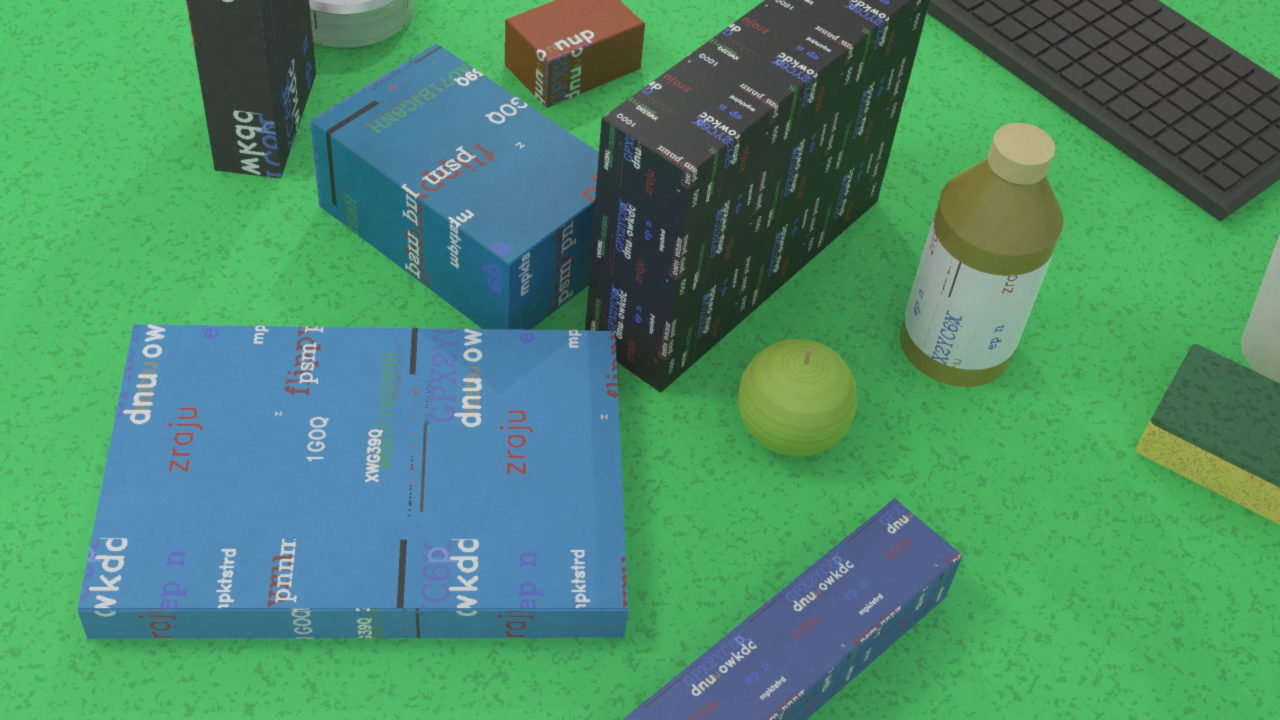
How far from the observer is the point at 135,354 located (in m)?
0.84

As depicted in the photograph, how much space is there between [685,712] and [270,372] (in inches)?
11.07

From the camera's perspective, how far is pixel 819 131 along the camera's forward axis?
851 mm

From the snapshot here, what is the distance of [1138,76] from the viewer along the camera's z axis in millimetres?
1055

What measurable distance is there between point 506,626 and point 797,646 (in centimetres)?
13.6

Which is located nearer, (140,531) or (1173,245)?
(140,531)

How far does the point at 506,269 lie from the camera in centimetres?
84.6

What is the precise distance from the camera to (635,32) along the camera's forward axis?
1.02 m

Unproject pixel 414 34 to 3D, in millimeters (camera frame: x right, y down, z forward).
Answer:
(-144, -208, 1054)

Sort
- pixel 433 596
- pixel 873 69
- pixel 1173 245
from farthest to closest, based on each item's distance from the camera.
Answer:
pixel 1173 245 → pixel 873 69 → pixel 433 596

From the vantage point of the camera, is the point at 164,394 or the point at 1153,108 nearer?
the point at 164,394

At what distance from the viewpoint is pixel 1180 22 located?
3.591ft

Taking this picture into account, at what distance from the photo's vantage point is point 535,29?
1.01 m

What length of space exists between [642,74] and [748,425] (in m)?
0.30

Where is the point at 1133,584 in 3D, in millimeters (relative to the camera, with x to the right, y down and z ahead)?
(247, 112, 825)

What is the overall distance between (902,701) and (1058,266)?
31.2 centimetres

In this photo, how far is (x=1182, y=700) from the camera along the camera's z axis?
785mm
